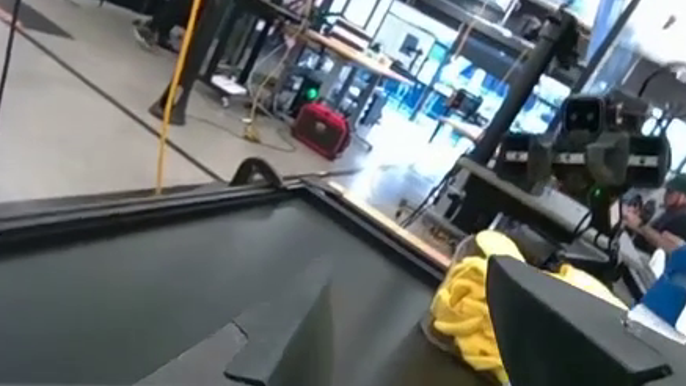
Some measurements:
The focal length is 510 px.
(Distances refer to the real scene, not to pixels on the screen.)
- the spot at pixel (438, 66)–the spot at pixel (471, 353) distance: 197 in
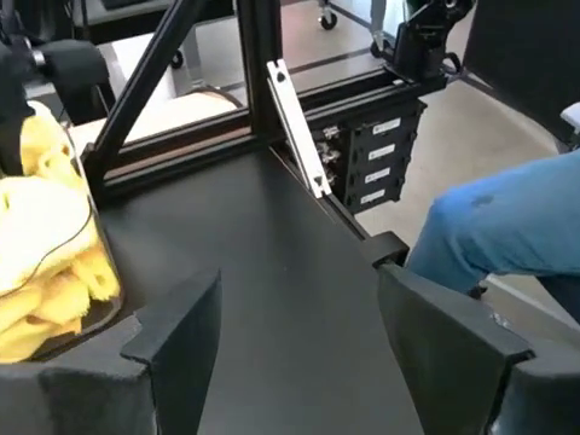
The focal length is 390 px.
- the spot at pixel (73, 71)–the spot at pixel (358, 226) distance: 11 in
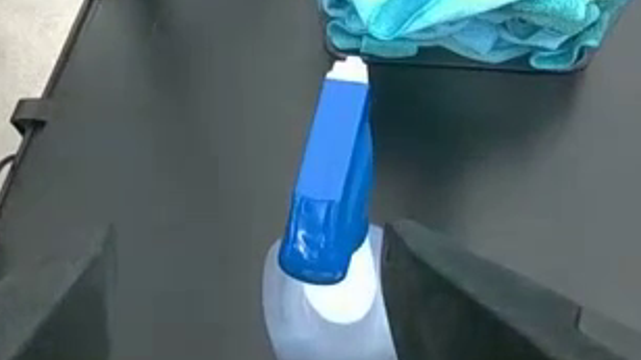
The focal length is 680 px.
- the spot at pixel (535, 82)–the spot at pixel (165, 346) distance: 15 in
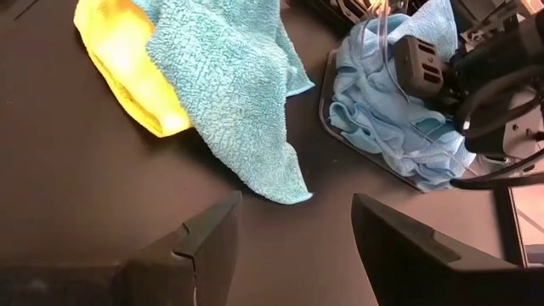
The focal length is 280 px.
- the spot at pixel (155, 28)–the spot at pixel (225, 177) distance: 5 in
